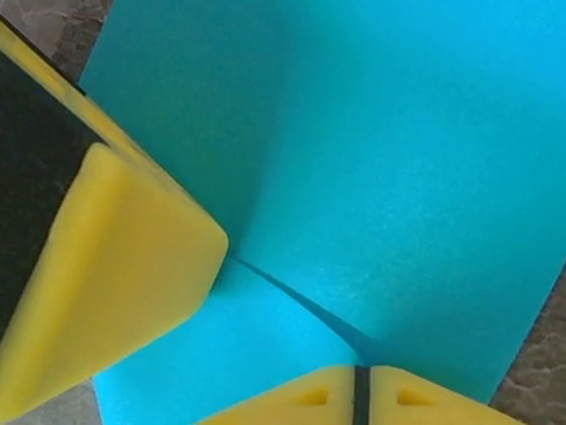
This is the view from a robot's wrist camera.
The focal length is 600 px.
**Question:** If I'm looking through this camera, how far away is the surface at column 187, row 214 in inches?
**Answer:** 3.4 inches

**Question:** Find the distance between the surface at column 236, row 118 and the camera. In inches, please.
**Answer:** 4.2 inches

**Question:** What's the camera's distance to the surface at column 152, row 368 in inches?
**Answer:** 4.5 inches

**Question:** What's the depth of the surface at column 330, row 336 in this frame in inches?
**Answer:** 3.9 inches

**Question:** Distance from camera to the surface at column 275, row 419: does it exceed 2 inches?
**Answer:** Yes

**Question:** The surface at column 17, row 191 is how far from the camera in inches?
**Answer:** 2.6 inches

